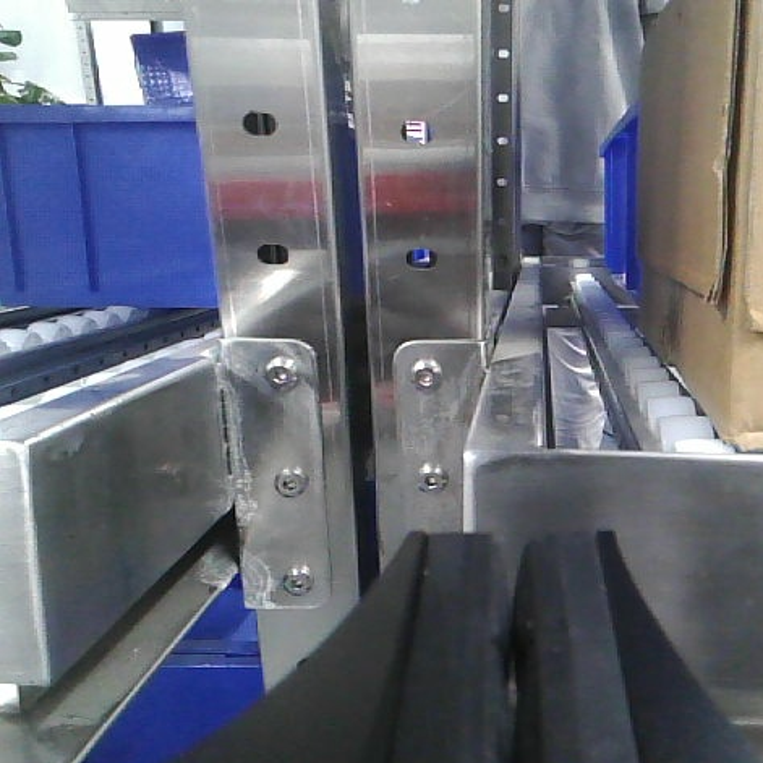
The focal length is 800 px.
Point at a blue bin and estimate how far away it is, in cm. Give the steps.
Position in the image: (101, 182)
Endpoints: (107, 107), (107, 303)
Size in pixels = 303 - 107 = 196 px
Physical size ≈ 16.7 cm
Distance = focal length · physical size / size in pixels = 800 · 16.7 / 196 = 68.2 cm
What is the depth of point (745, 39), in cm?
26.7
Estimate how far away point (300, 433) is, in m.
0.345
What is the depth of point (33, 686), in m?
0.234
